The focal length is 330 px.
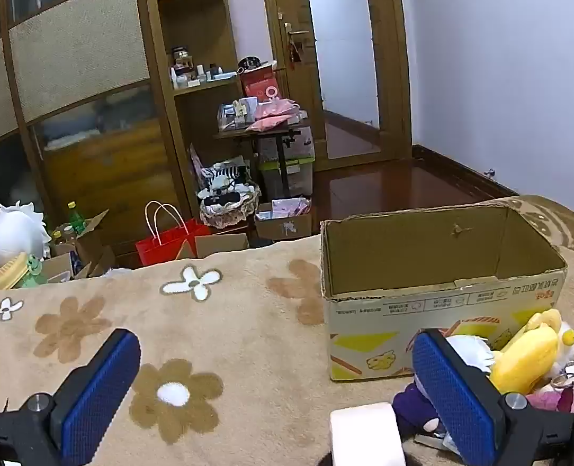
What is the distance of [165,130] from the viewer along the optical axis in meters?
1.242

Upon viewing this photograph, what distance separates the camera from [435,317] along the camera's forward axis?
24.6 centimetres

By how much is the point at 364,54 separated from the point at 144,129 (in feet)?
4.788

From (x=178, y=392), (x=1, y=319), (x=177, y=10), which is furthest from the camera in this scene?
(x=177, y=10)

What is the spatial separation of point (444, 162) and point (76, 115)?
2.098 m

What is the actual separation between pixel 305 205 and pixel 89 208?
3.362ft

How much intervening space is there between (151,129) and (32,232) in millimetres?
682

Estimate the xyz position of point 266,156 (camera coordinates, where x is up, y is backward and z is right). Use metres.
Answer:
(0.390, -1.640, -0.103)

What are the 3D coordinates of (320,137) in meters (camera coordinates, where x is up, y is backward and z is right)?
(0.617, -2.040, 0.218)

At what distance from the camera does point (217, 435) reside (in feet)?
0.843

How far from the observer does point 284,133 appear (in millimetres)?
1338

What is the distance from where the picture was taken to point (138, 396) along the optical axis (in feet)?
0.976

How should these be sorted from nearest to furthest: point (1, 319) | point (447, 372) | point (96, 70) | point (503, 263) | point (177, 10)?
1. point (447, 372)
2. point (503, 263)
3. point (1, 319)
4. point (96, 70)
5. point (177, 10)

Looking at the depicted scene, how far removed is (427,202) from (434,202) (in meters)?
0.039

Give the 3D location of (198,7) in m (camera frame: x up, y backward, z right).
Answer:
(1.060, -1.219, -0.404)

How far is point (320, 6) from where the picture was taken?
1.686m

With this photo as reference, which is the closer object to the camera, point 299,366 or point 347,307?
point 347,307

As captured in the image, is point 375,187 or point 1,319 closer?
point 1,319

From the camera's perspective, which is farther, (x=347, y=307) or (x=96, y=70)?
(x=96, y=70)

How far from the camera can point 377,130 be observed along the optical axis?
7.007 feet

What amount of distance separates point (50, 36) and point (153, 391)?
1453mm

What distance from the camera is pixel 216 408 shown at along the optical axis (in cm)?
28.7

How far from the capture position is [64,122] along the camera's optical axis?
3.883 ft
